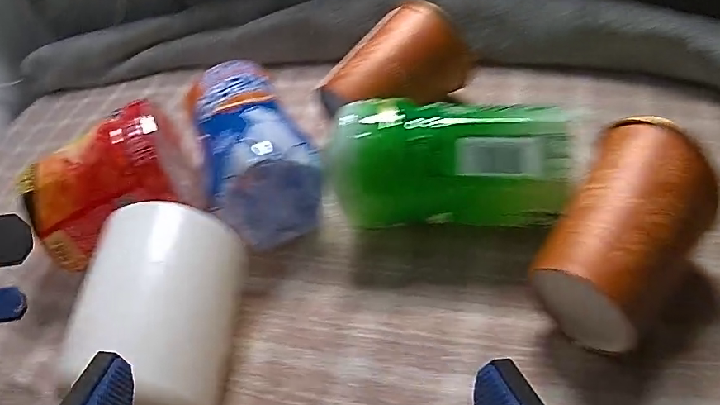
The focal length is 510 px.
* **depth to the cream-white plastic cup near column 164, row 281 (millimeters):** 194
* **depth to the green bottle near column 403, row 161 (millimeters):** 216
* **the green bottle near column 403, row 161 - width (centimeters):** 5.4
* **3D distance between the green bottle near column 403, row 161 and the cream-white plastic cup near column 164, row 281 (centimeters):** 11.2
